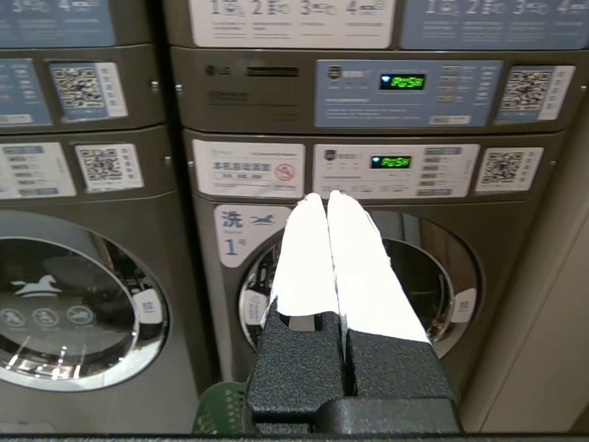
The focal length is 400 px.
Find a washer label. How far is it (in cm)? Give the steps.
Location: (374, 170)
Endpoints: (313, 172), (472, 172)
Size in the image = 472 − 313 = 159 px
Actual size ≈ 27.9 cm
Distance = focal length × actual size ÷ size in the image = 400 × 27.9 ÷ 159 = 70.2 cm
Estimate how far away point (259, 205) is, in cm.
73.6
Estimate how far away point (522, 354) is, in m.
0.99
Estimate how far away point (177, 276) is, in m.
0.87
